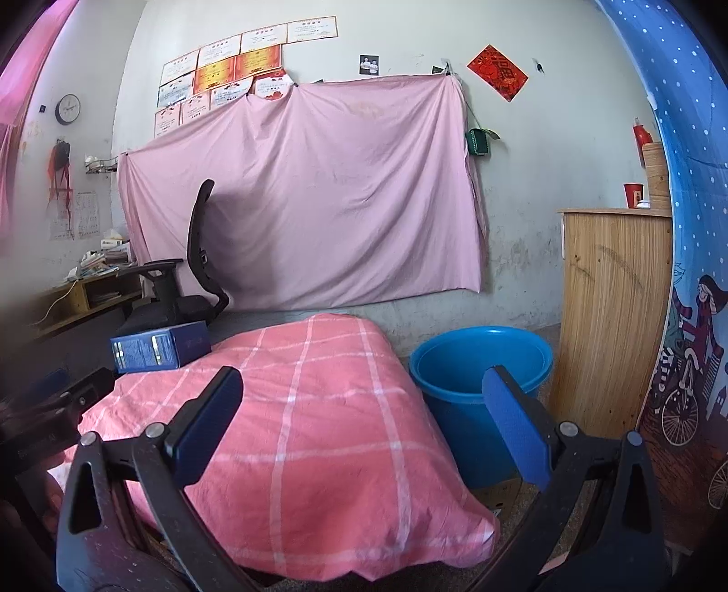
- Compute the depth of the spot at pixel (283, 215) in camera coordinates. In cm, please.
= 124.8
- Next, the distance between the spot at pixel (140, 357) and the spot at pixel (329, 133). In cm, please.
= 120.3
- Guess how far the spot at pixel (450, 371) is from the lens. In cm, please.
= 57.1
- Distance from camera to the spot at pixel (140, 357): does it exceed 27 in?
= no
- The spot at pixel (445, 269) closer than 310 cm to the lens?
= yes
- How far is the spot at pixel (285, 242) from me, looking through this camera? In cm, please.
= 127.2
